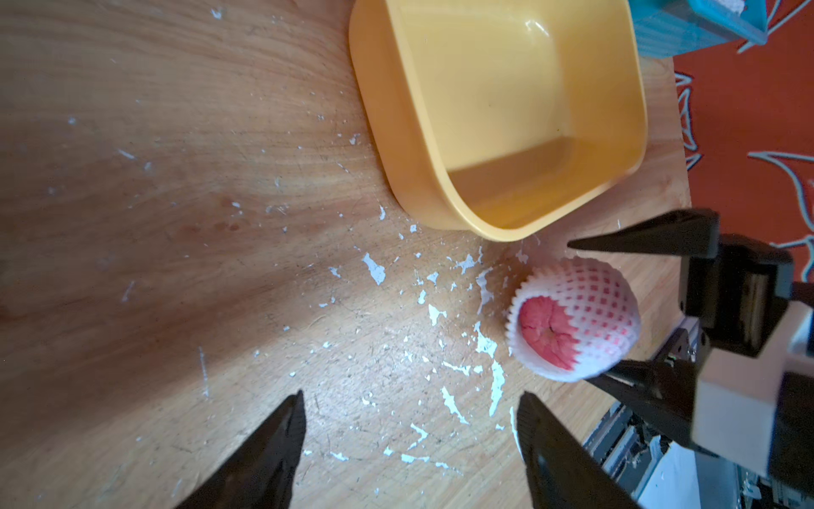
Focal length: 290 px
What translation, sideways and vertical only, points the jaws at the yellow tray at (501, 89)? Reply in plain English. Roughly 8 cm right and 9 cm up.
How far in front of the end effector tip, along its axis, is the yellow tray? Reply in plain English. Roughly 21 cm.
